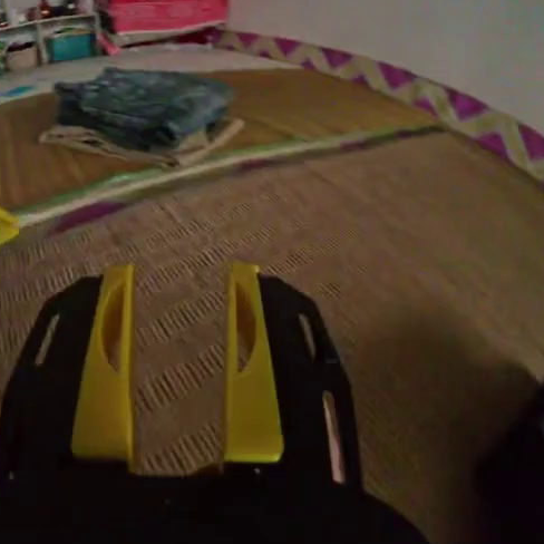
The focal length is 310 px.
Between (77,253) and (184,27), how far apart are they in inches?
102.09

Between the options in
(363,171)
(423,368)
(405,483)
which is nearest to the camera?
(405,483)

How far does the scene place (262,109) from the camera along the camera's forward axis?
3.524 ft

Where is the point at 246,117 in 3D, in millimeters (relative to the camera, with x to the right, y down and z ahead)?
(-64, -513, 984)

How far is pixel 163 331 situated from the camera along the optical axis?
0.378 meters

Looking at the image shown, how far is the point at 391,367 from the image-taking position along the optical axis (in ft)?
1.365

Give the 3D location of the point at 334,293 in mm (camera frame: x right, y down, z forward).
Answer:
(98, 33, 490)

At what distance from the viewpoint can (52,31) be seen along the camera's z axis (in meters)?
1.751

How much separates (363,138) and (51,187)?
0.964m

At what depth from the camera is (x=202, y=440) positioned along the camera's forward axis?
0.978 feet

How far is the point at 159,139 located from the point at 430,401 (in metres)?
0.700

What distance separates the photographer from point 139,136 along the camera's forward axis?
634 mm

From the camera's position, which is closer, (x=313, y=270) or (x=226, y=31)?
(x=313, y=270)

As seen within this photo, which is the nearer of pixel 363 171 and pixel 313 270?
pixel 313 270

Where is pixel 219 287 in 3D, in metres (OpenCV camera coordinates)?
(-0.076, 0.022, 0.451)

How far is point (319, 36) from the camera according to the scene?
178.2 centimetres

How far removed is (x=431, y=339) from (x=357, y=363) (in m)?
0.147

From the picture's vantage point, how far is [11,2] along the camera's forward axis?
4.339 ft

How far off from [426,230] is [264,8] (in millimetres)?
2268

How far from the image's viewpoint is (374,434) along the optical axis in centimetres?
34.6

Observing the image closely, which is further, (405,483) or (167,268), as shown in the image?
(167,268)

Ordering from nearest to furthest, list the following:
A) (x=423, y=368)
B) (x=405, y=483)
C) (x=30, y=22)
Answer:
(x=405, y=483) < (x=423, y=368) < (x=30, y=22)

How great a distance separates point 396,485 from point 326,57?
2.240 m
